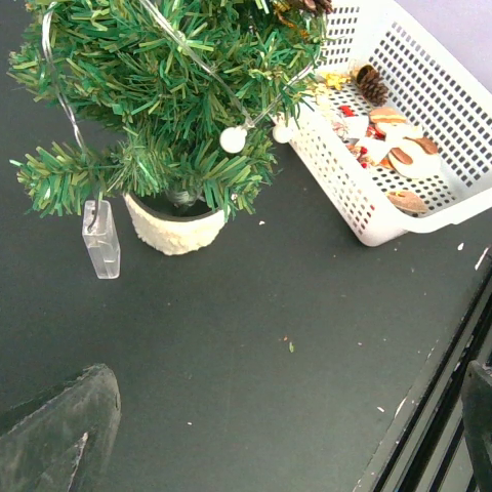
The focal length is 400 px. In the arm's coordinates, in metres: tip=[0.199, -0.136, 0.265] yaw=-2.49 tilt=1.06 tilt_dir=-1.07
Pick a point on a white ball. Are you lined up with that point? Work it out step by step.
White ball: pixel (233, 137)
Going straight down, the gripper lands at: (205, 475)
Offset right in the picture ≈ -0.019 m, after correcting for the viewing angle (in raw pixels, the point is right of the landing spot)
Offset up in the picture ≈ 0.166 m
Picture right, in the arm's axes = (cos(yaw), sin(yaw)) = (cos(-2.49), sin(-2.49)) = (-0.795, -0.606)
Picture up, in the arm's axes = (-sin(yaw), cos(yaw)) = (0.606, -0.795)
Move = offset right * picture right + offset up * picture up = -0.019 * (-0.795, -0.606) + 0.166 * (0.606, -0.795) = (0.116, -0.120) m
Goal = tip + move = (0.199, -0.136) + (0.116, -0.120) = (0.315, -0.256) m
Distance to move = sqrt(0.116^2 + (-0.120)^2) = 0.167 m
Lined up (within 0.02 m)? 0.167 >= 0.02, so no
